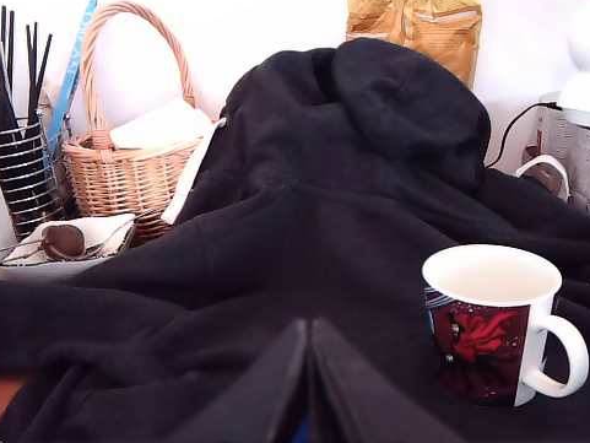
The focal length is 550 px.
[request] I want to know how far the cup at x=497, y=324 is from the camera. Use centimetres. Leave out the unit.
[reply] 32.0
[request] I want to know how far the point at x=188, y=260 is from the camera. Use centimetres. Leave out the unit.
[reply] 47.0
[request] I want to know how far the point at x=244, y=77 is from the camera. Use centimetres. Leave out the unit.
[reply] 59.3
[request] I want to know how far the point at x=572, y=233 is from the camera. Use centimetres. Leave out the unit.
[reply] 50.9
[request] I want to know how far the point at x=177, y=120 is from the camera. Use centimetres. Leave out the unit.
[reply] 64.2
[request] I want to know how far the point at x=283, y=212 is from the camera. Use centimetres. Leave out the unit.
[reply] 50.6
